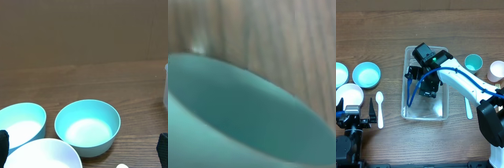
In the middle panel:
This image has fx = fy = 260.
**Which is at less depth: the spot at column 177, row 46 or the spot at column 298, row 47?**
the spot at column 177, row 46

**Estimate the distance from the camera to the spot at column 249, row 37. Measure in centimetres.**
14.3 centimetres

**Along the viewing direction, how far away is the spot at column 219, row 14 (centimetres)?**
13.5 centimetres

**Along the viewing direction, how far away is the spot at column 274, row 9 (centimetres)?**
14.4 centimetres

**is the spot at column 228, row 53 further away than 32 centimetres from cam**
nope

